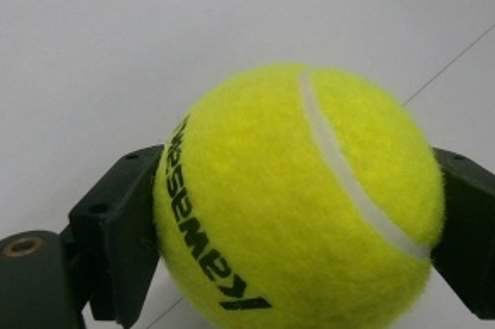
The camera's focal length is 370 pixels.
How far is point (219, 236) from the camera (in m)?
0.075
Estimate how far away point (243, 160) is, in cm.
7.3
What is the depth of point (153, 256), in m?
0.097
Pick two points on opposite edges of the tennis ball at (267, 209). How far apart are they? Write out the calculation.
Actual size: about 6.7 cm
Edges: (155, 209), (443, 209)
Apparent size = 443 - 155 = 288 px
